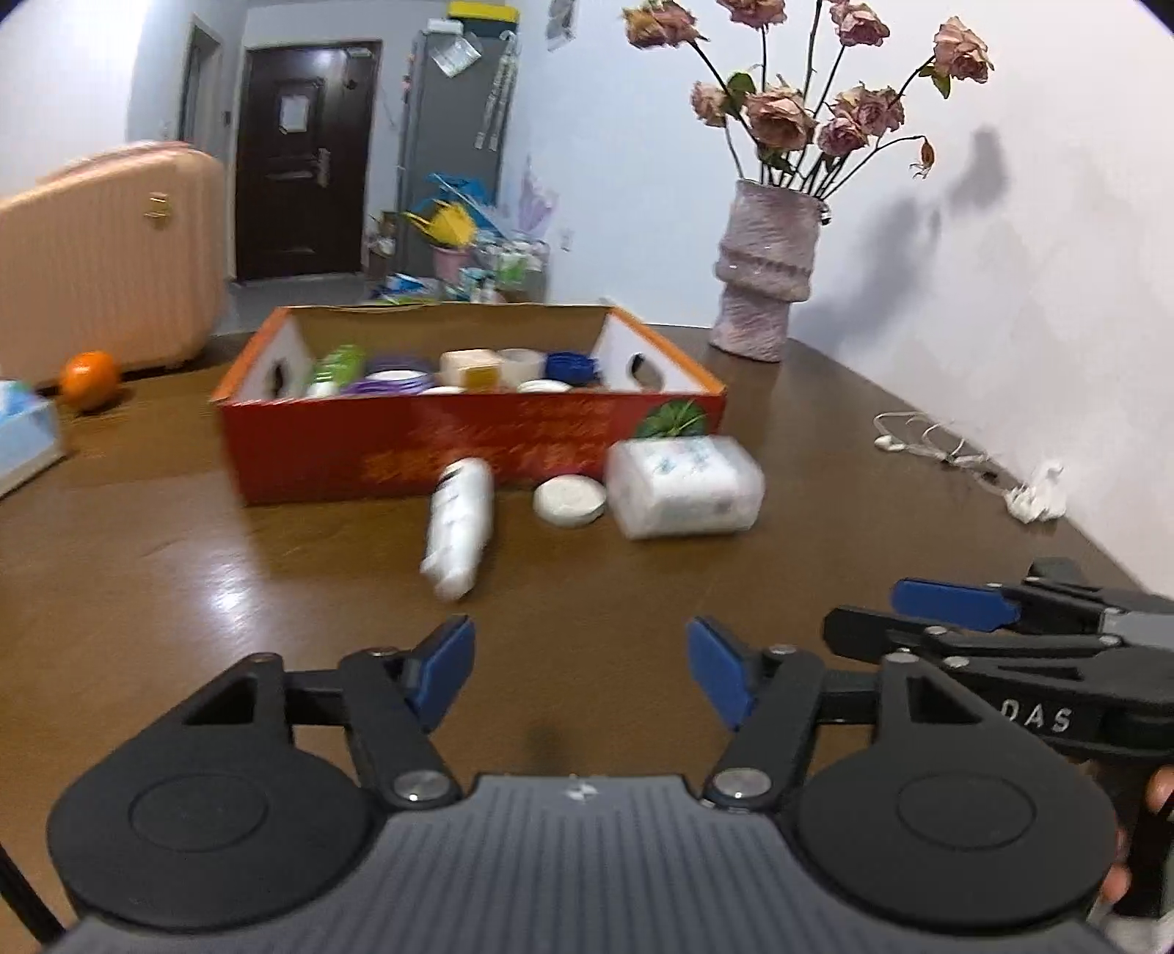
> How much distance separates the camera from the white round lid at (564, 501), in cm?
approximately 33.0 cm
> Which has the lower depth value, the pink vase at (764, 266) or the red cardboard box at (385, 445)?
the red cardboard box
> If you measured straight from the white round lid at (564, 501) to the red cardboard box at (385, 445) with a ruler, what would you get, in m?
approximately 0.111 m
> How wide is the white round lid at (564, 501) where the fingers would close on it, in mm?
approximately 44 mm
